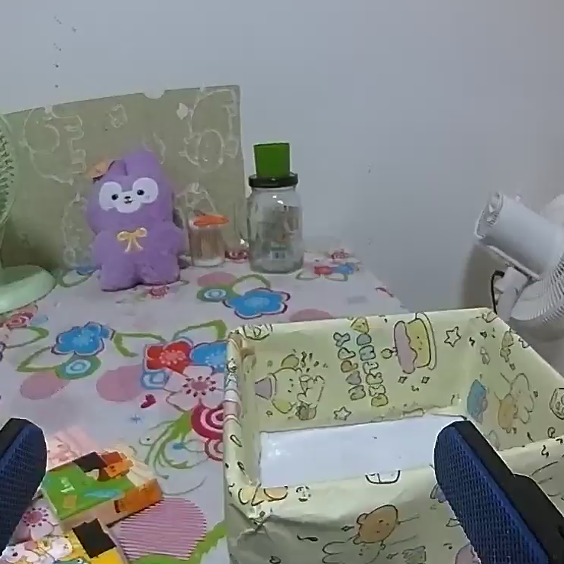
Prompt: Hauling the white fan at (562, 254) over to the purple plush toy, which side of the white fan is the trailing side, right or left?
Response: right

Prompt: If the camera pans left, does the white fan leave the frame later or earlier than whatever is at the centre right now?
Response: earlier

